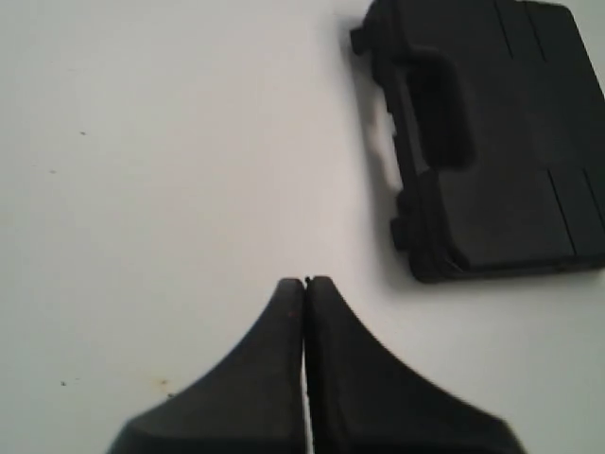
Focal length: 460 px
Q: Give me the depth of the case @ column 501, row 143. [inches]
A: ~14 inches
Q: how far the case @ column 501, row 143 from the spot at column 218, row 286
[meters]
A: ~0.24 meters
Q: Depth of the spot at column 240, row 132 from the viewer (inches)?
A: ~14 inches
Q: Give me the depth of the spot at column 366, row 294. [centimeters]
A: ~35 centimeters
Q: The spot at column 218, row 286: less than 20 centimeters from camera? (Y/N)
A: N
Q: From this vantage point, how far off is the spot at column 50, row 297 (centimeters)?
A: ~29 centimeters
